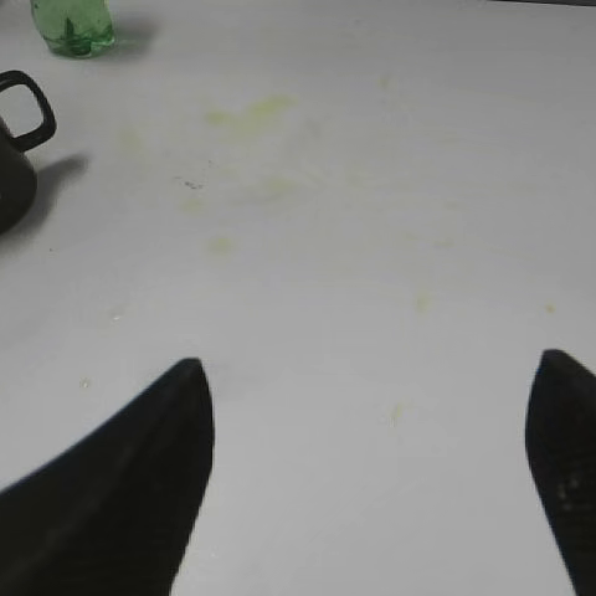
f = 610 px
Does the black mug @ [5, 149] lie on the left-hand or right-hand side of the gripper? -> Left.
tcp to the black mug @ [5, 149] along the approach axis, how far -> 29.3 cm.
